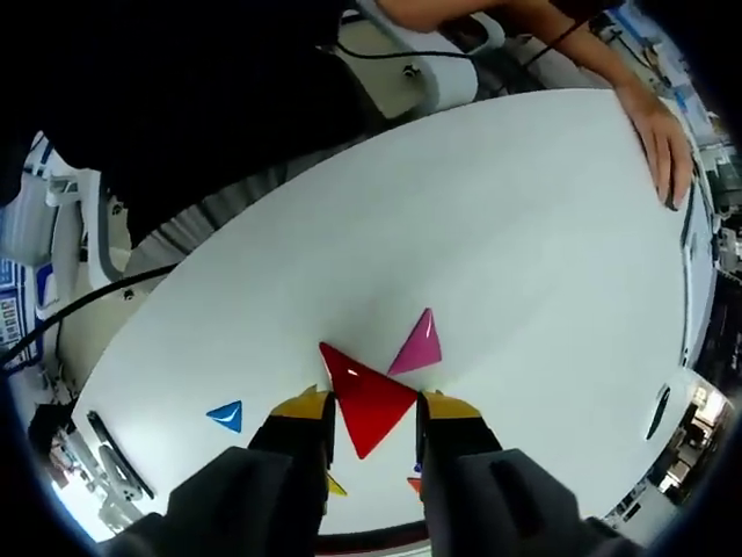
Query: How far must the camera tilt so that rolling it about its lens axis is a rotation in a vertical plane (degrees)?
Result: 86
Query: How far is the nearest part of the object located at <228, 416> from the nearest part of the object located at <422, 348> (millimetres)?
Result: 95
